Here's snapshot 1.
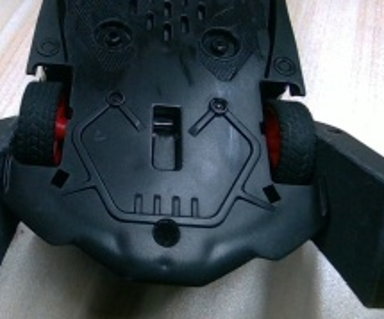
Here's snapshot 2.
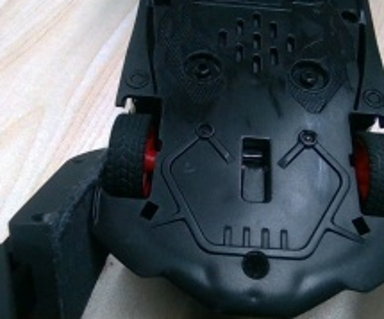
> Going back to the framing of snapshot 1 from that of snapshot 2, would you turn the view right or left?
right
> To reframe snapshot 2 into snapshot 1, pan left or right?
right
